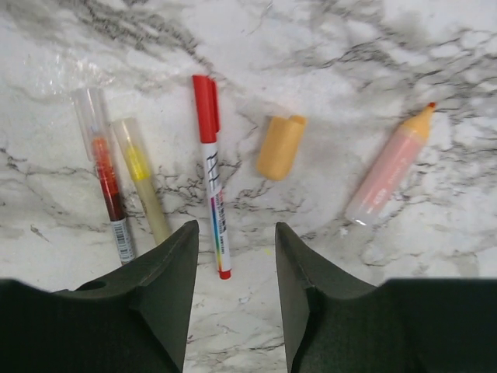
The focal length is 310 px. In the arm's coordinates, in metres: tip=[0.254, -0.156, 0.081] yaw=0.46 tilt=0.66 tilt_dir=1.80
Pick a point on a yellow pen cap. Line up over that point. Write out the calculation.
Yellow pen cap: pixel (125, 127)
Where the gripper would land: (224, 196)
Offset right in the picture ≈ -0.062 m
Offset up in the picture ≈ 0.046 m
Picture right, in the arm's axes = (cos(yaw), sin(yaw)) = (cos(0.46), sin(0.46)) = (0.896, 0.444)
Picture up, in the arm's axes = (-sin(yaw), cos(yaw)) = (-0.444, 0.896)
Move = offset right * picture right + offset up * picture up = -0.062 * (0.896, 0.444) + 0.046 * (-0.444, 0.896) = (-0.076, 0.014) m
Goal = tip + move = (0.254, -0.156) + (-0.076, 0.014) = (0.178, -0.142) m
Length of the move = sqrt((-0.076)^2 + 0.014^2) = 0.077 m
Lined up before moving (within 0.02 m)? 0.077 >= 0.02, so no
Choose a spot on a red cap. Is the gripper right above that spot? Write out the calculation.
Red cap: pixel (204, 85)
Where the gripper would land: (224, 196)
Offset right in the picture ≈ -0.011 m
Offset up in the picture ≈ 0.072 m
Picture right, in the arm's axes = (cos(yaw), sin(yaw)) = (cos(0.46), sin(0.46)) = (0.896, 0.444)
Picture up, in the arm's axes = (-sin(yaw), cos(yaw)) = (-0.444, 0.896)
Move = offset right * picture right + offset up * picture up = -0.011 * (0.896, 0.444) + 0.072 * (-0.444, 0.896) = (-0.042, 0.060) m
Goal = tip + move = (0.254, -0.156) + (-0.042, 0.060) = (0.212, -0.096) m
Length of the move = sqrt((-0.042)^2 + 0.060^2) = 0.073 m
Lined up (within 0.02 m)? 0.073 >= 0.02, so no
